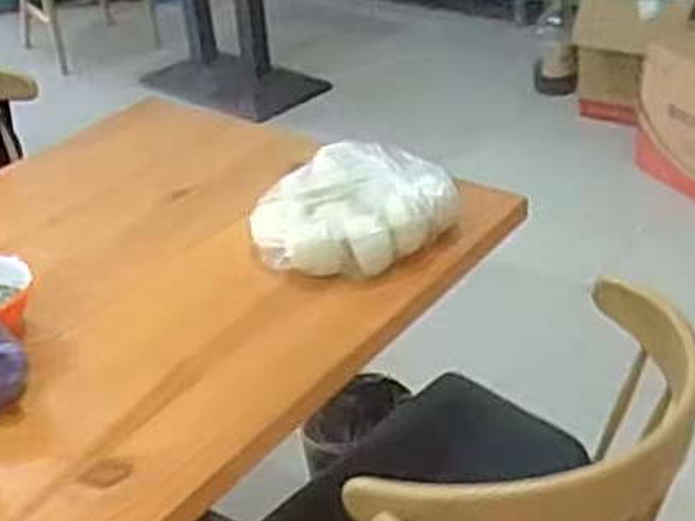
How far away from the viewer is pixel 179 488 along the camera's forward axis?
1.068 m

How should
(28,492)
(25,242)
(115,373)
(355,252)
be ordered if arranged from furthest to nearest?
(25,242) > (355,252) > (115,373) > (28,492)

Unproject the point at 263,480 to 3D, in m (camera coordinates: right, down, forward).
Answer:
(-0.154, 0.407, 1.845)

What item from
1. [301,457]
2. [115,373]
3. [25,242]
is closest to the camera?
[115,373]

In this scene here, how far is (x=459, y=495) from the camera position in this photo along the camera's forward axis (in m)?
1.074

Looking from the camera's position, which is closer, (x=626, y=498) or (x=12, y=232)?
(x=626, y=498)

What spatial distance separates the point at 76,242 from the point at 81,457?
1.569 ft

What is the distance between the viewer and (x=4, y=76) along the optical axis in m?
2.157

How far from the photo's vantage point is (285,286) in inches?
52.09

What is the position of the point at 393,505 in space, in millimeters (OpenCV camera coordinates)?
(50, 265, 1080)

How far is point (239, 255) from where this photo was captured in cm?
142.8

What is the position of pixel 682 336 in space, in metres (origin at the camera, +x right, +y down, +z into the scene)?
(0.409, 0.093, 1.225)

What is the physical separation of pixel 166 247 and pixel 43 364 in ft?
1.021

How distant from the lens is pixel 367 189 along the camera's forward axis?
53.88 inches

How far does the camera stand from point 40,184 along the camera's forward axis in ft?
5.107

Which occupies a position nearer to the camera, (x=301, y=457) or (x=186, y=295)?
(x=186, y=295)

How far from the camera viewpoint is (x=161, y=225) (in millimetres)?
1532

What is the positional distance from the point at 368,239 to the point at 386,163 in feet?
0.408

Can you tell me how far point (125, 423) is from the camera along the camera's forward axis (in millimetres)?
1134

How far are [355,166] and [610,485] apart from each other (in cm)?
57.6

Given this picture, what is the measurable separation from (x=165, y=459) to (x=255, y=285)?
0.319m

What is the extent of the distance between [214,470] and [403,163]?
1.715ft

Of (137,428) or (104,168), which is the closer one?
(137,428)
